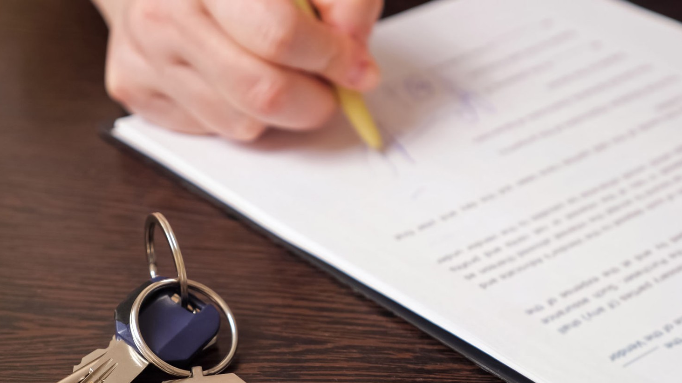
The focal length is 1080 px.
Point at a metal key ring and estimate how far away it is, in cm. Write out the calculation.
Pixel: (155, 356)
Endpoints: (130, 317), (238, 339)
Span in pixels = sqrt((238 - 130)**2 + (339 - 317)**2) = 110 px
Real span ~ 3.1 cm
Depth = focal length * real span / span in pixels = 1080 * 3.1 / 110 = 30.4 cm
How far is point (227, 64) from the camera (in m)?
0.39
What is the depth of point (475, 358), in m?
0.32
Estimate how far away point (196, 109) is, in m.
0.40
